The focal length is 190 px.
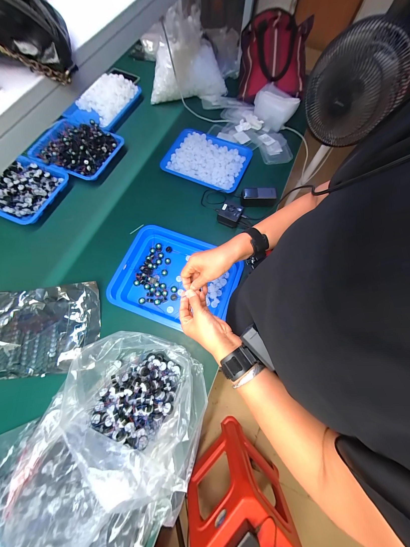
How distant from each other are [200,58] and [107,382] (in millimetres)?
1199

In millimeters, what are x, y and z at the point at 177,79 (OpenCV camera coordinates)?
(-115, -796, 769)

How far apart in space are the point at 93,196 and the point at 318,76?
956mm

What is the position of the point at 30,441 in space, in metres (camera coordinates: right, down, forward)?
(-0.395, 0.378, 0.422)

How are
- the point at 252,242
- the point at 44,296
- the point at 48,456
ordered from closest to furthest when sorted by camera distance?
the point at 252,242 → the point at 48,456 → the point at 44,296

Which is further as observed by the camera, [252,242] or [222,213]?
[222,213]

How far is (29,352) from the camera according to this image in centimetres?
52.8

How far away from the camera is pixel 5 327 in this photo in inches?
21.19

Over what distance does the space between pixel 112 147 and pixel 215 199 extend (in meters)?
0.475

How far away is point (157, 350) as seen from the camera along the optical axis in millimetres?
545

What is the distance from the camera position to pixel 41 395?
1.943ft

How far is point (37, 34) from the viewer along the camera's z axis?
262mm

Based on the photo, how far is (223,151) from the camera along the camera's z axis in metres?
0.779

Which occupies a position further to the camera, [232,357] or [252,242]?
[252,242]

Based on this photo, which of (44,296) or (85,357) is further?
(44,296)

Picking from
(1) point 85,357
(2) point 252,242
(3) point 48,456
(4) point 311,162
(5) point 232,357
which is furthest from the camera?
(4) point 311,162

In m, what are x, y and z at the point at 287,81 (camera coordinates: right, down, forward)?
(0.384, -0.889, 0.866)

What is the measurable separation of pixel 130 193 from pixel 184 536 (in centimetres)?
155.0

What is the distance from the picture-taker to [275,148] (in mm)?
810

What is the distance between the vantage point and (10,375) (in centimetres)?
51.5

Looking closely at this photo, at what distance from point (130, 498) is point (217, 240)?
69.5 centimetres

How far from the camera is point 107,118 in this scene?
2.584ft

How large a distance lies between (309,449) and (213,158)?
34.09 inches
